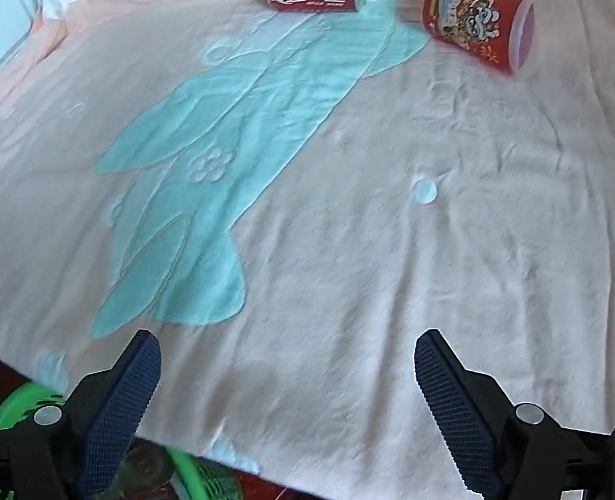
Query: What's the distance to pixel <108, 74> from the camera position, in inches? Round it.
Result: 16 inches.
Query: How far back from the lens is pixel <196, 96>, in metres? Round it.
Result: 0.36 metres.
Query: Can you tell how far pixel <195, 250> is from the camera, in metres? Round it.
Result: 0.28 metres.
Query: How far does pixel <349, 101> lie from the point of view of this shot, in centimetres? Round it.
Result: 33 centimetres.
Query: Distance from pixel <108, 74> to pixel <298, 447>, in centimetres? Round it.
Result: 45 centimetres.
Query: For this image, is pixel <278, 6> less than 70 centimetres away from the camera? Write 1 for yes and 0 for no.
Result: 1
